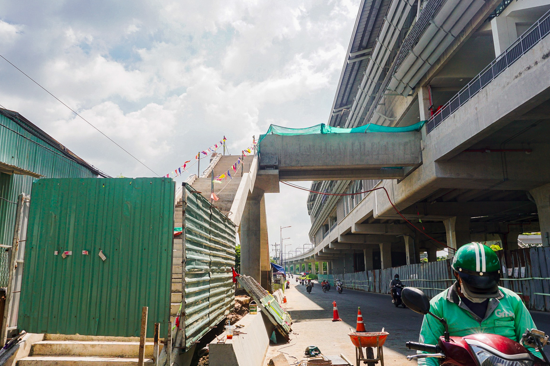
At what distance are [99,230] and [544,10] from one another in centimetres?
1399

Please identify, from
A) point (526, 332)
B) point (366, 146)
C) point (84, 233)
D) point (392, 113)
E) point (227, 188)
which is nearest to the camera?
point (526, 332)

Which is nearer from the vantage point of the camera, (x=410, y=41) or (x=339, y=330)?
(x=339, y=330)

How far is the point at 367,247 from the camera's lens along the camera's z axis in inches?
1918

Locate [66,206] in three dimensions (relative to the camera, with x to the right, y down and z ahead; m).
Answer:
(-2.97, 0.34, 5.83)

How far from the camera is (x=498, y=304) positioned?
252 centimetres

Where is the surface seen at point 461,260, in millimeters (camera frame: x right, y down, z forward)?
(1122, 466, 2460)

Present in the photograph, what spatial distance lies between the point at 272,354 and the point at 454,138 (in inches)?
398

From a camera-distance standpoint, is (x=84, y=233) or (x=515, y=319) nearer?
(x=515, y=319)

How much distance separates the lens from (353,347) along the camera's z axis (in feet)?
30.6

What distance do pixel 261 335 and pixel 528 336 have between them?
279 inches

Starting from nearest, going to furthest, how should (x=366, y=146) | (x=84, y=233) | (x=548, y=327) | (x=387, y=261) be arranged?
(x=84, y=233) < (x=548, y=327) < (x=366, y=146) < (x=387, y=261)

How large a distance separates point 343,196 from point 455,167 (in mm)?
23940

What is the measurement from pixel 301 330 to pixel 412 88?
11622mm

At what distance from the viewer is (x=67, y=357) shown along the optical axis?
5619 millimetres

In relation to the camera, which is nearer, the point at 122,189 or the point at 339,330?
the point at 122,189

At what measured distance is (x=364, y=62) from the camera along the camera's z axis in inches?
884

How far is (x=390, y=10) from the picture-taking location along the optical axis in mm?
16409

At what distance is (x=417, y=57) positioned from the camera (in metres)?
16.0

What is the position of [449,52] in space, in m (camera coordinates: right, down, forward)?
(6.55, -4.91, 15.38)

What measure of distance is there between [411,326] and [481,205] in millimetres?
14891

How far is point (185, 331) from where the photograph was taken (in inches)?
212

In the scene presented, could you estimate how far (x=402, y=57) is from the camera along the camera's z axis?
16.7 m
